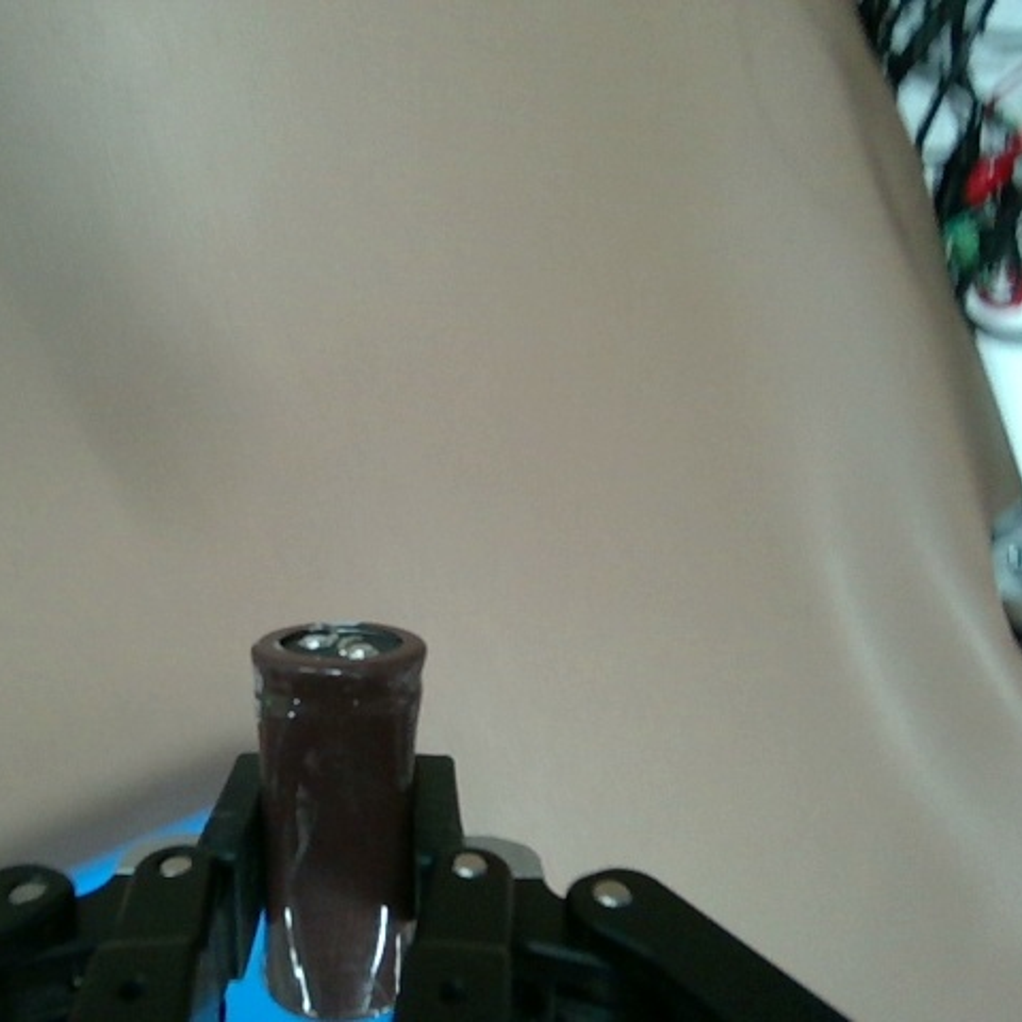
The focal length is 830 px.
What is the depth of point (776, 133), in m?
0.364
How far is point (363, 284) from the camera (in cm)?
34.2
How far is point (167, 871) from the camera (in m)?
0.117
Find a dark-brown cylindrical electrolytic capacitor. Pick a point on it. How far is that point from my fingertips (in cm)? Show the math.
Where the fingertips would meet: at (342, 832), depth: about 16.4 cm
Dark-brown cylindrical electrolytic capacitor: at (339, 820), depth: about 13.2 cm
Ahead = object depth - fingertip depth = 13.2 - 16.4 = -3.2 cm
Right of the fingertips: about 0.2 cm
Down from the fingertips: about -1.4 cm
Straight-line distance = sqrt(ahead^2 + right^2 + down^2) = sqrt((-3.2)^2 + 0.2^2 + (-1.4)^2) = 3.5 cm
